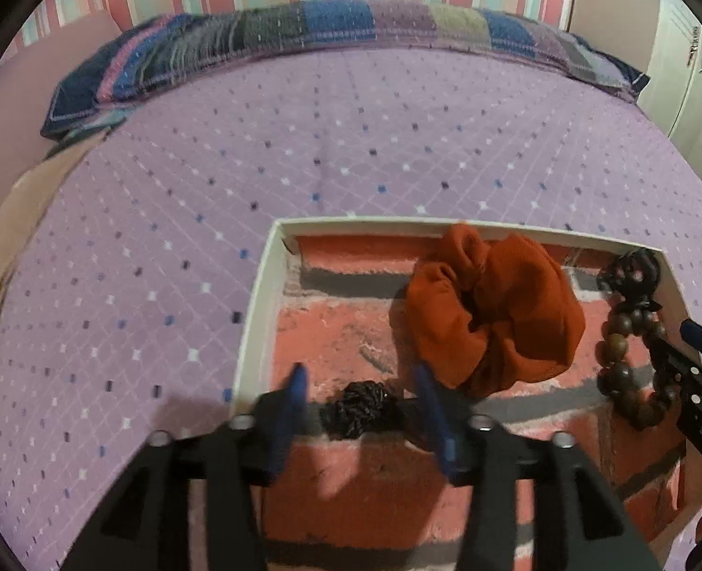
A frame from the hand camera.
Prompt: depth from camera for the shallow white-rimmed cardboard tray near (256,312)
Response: 13.6 centimeters

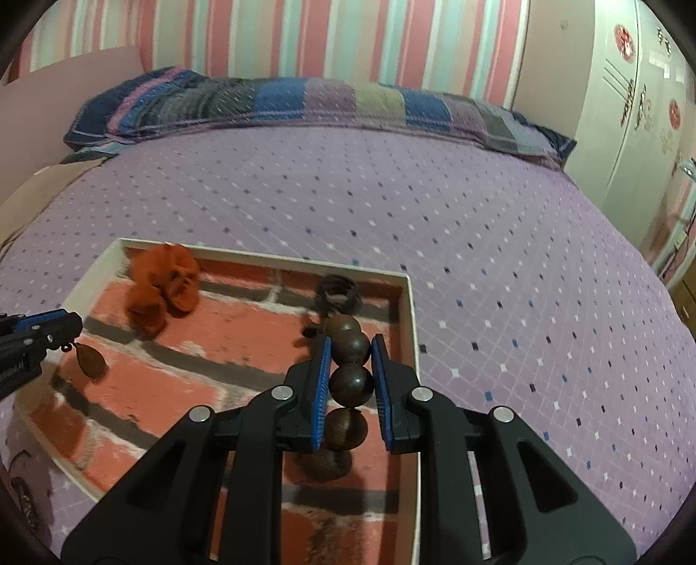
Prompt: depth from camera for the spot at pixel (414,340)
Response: 18.2 centimeters

